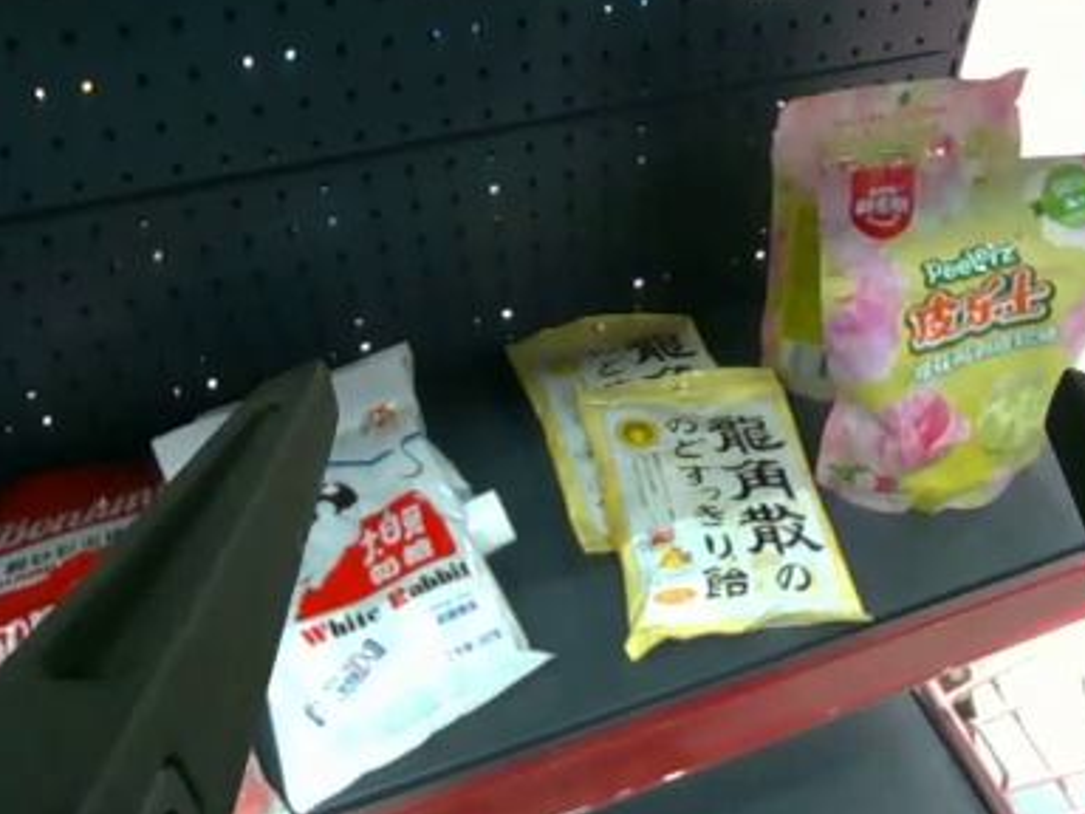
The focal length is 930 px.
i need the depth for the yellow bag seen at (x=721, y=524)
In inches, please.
20.5 in
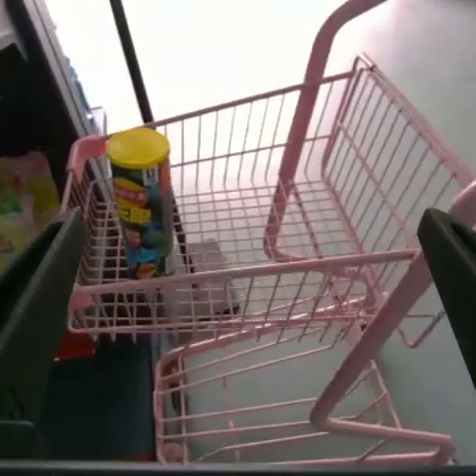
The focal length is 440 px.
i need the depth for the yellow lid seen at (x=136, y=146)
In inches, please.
18.7 in
